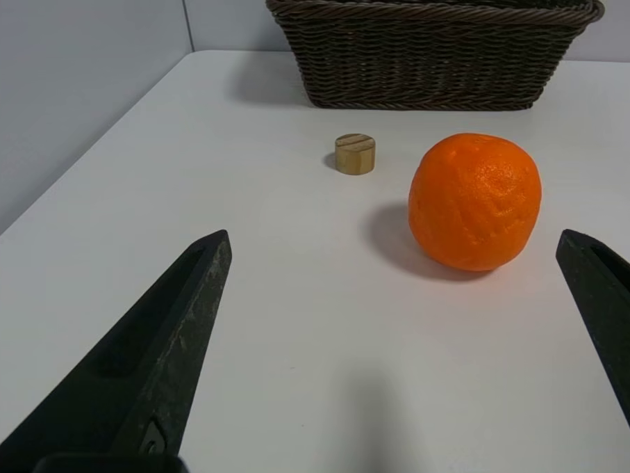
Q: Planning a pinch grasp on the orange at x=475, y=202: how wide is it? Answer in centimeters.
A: 7 cm
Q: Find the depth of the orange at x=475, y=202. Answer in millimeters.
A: 228 mm
